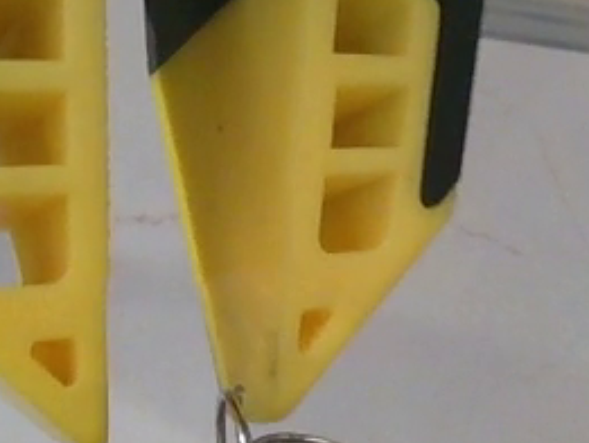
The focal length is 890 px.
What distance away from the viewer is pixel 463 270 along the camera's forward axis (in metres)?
0.65

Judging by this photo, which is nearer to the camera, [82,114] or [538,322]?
[82,114]

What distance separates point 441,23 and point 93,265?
0.177 ft

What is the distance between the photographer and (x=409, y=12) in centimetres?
11.2

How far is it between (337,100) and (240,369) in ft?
0.13

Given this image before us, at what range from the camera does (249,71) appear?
0.392 ft

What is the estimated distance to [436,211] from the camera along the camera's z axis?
12.0 centimetres

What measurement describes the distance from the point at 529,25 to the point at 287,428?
474mm

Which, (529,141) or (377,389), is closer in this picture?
(377,389)

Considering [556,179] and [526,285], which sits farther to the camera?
[556,179]

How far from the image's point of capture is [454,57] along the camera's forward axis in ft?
0.38

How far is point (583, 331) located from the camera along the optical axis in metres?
0.66

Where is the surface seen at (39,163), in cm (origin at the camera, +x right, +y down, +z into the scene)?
(-2.9, -0.7, 10.0)

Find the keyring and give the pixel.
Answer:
[242, 439]

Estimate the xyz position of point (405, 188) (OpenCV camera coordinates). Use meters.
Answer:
(0.014, -0.004, 0.116)

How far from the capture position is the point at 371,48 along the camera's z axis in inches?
4.62

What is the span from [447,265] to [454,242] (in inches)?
0.81

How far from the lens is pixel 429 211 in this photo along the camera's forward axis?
0.391 feet
